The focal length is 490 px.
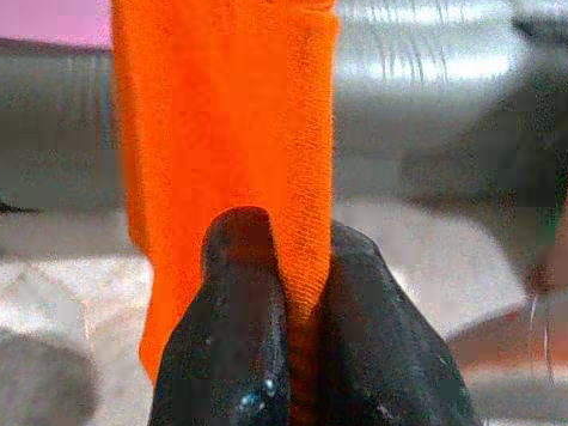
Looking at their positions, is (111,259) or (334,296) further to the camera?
(111,259)

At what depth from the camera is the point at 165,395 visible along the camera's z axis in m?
0.058

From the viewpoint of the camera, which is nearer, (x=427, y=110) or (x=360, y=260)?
(x=360, y=260)

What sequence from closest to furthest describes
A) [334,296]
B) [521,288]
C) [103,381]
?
[334,296] → [103,381] → [521,288]

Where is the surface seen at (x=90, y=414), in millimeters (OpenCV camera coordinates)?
(-318, 331, 781)

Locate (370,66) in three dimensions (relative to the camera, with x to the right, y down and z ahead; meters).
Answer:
(0.147, -0.253, 0.843)

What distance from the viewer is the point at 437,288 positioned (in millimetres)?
1051

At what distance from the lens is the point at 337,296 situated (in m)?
0.065

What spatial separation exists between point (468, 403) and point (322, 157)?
0.117 feet

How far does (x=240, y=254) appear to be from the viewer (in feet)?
0.228

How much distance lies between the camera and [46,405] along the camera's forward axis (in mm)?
778

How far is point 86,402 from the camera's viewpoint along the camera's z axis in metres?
0.791

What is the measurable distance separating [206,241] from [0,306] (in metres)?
0.949

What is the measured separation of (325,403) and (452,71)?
3.064 feet

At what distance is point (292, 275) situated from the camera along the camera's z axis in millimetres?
68

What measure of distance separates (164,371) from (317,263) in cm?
2.5

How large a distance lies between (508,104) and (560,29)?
0.688 ft

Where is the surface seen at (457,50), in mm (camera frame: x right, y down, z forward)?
(321, -302, 918)

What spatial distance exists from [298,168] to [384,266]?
0.019 m

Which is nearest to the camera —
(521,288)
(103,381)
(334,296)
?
(334,296)

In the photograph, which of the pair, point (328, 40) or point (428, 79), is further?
point (428, 79)

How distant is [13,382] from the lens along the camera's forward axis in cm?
79.1

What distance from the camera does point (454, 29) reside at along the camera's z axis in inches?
38.30
